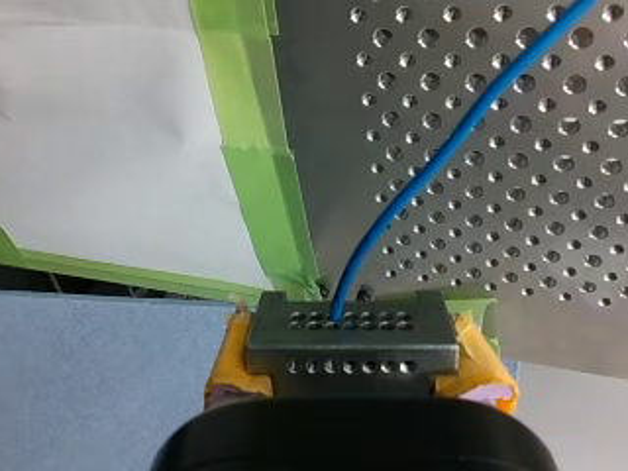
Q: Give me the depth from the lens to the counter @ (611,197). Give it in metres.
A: around 0.277 metres
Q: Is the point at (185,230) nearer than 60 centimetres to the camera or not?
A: yes
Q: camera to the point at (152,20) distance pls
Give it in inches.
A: around 11.9 inches
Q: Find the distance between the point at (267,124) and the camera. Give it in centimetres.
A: around 31.9 centimetres
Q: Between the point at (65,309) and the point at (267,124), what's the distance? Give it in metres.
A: around 0.284 metres
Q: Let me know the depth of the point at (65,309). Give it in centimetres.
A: around 50.1 centimetres
